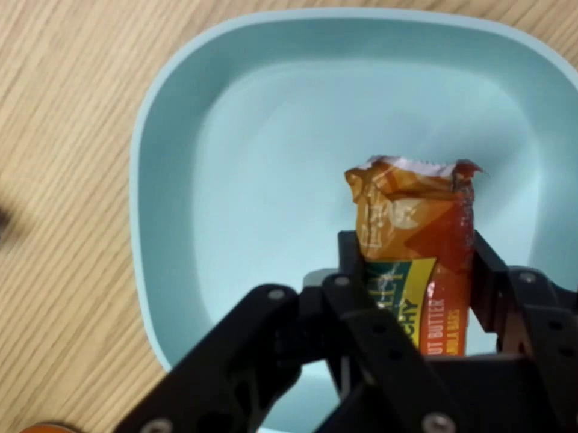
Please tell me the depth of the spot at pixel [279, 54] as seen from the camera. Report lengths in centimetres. Roughly 19.1 centimetres.
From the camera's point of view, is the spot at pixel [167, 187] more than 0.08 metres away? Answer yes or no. Yes.
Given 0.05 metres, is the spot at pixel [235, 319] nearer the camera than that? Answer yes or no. No.
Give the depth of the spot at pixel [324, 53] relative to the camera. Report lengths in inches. Estimated at 7.4 inches.
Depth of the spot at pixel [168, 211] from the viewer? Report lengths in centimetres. 20.8 centimetres.
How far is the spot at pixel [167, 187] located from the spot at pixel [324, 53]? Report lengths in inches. The distance is about 3.6 inches.
